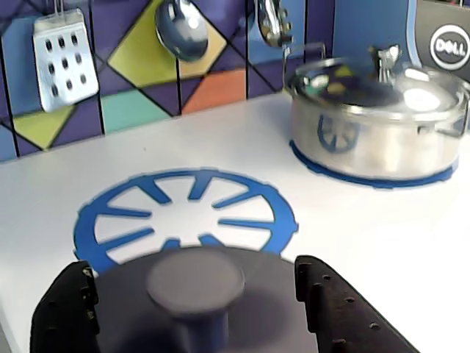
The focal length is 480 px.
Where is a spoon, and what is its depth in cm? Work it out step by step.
Position in the image: (181, 29)
Endpoints: (156, 30), (207, 30)
Apparent size = 207 − 156 = 51 px
True size ≈ 3.0 cm
Depth = focal length × true size ÷ apparent size = 480 × 3.0 ÷ 51 = 28.2 cm
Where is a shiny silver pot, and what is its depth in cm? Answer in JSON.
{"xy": [387, 124], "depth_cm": 21.1}
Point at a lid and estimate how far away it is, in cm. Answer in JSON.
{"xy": [384, 99], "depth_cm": 22.6}
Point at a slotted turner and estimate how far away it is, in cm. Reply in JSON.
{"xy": [67, 80], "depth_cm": 24.9}
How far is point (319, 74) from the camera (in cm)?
26.0
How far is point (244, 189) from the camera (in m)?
0.225
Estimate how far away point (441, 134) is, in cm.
22.2
